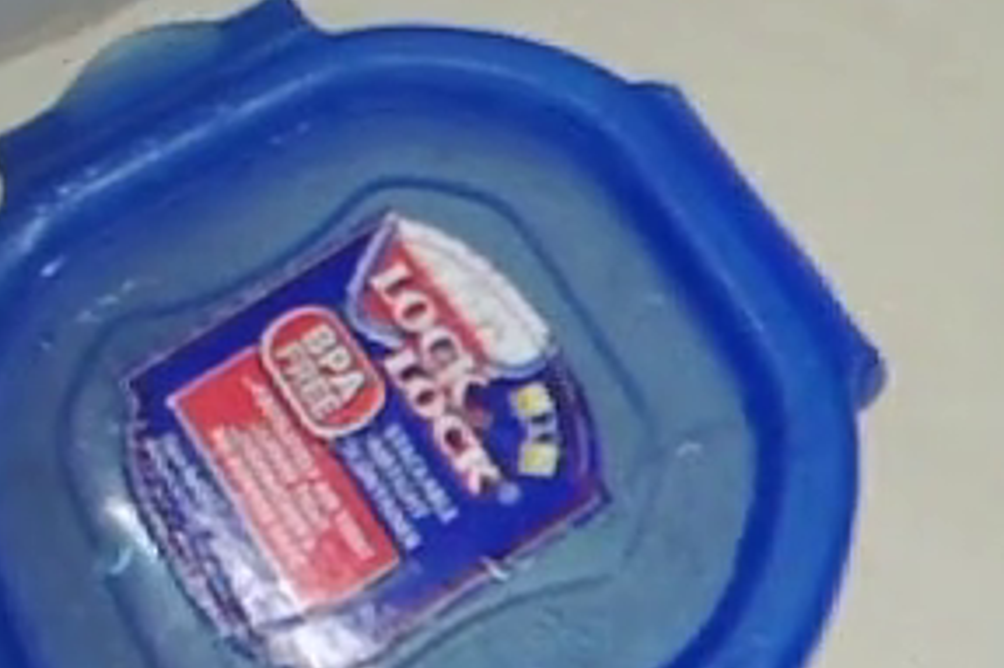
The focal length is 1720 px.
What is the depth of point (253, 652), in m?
0.134
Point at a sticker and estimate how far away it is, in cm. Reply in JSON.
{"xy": [348, 456], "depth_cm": 13.9}
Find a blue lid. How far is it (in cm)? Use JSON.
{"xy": [379, 393], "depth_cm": 14.1}
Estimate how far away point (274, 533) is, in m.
0.138
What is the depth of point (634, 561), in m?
0.134
